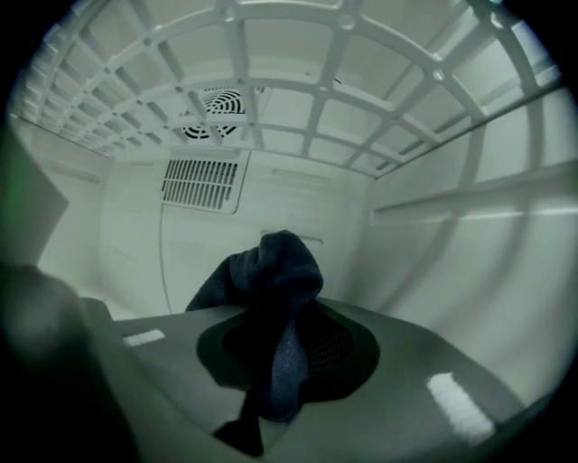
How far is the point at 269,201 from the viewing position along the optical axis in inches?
4.85

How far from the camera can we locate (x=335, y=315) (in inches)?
2.65

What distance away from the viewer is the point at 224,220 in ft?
0.40

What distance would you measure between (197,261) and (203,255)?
0.41 inches

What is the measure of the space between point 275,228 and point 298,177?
0.05m

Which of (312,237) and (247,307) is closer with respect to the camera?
(247,307)

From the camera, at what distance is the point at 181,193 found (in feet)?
0.39

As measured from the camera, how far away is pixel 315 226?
4.86 inches

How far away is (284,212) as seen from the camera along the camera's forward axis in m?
0.12

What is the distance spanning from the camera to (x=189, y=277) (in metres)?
0.12

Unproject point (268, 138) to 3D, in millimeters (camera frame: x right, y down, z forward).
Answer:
(-22, -90, 122)

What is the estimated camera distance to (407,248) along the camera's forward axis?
6.6 cm

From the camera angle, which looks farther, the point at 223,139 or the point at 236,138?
the point at 236,138

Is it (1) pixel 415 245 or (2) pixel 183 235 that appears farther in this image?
(2) pixel 183 235

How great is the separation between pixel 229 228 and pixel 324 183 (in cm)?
9.9

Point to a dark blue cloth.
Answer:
(270, 270)

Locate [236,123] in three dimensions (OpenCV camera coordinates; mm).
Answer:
(-34, -65, 69)
